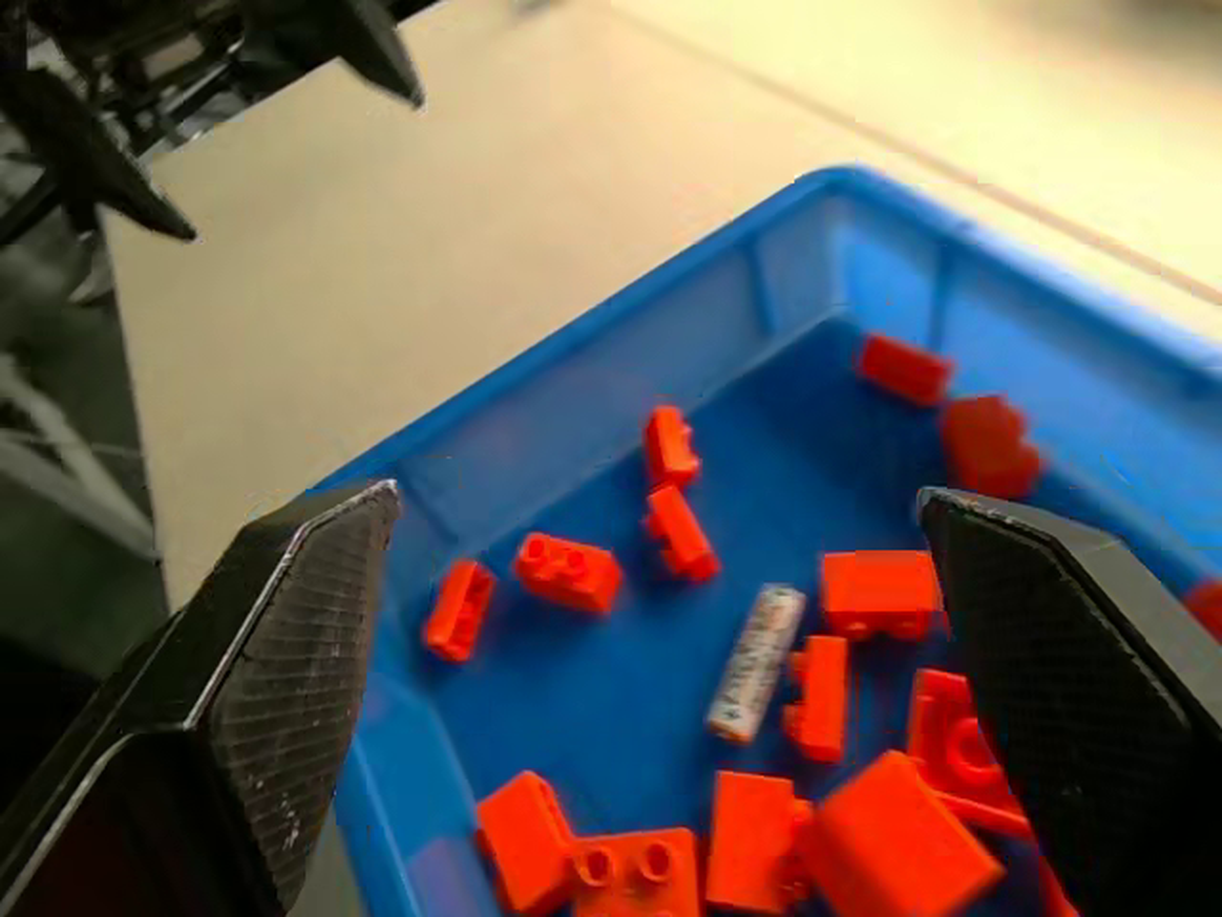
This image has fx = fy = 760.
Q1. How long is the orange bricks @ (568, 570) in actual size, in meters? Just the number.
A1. 0.034

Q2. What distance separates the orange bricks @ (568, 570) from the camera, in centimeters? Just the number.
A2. 23.7

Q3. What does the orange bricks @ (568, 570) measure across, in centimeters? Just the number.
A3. 2.2

